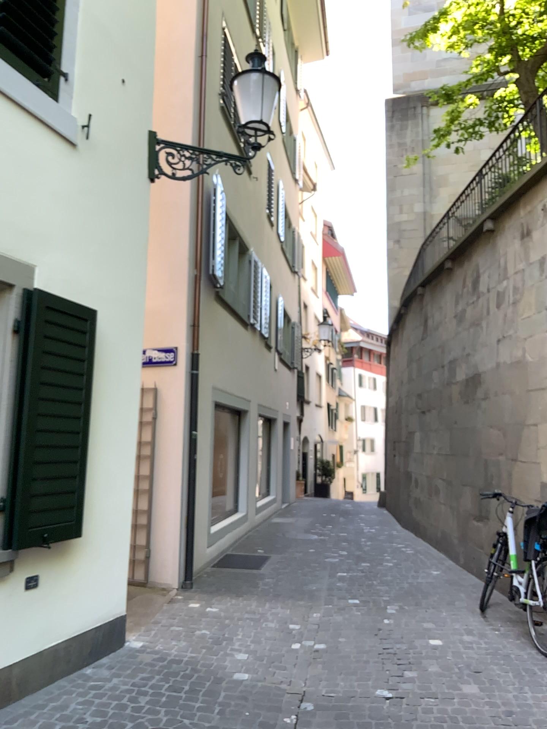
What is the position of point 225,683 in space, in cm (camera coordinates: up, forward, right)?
(-208, 398, -32)

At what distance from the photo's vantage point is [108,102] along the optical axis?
4.59 meters

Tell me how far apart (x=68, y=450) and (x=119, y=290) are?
4.55 ft

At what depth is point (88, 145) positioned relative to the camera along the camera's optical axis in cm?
434

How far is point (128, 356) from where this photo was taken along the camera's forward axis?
15.7 feet

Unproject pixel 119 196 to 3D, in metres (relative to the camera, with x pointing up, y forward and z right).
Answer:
(1.30, 4.80, -1.21)

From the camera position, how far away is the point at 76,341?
3.99 meters

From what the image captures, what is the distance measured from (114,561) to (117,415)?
3.54 ft

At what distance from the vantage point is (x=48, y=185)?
3924 millimetres

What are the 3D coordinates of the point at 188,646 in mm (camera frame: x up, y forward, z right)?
(-2136, 4609, -651)

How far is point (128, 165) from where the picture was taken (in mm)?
4961

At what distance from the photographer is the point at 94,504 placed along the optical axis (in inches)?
171

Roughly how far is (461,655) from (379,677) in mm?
743

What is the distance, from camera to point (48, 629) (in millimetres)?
3850

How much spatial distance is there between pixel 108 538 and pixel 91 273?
1929 millimetres

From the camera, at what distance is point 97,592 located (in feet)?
14.2
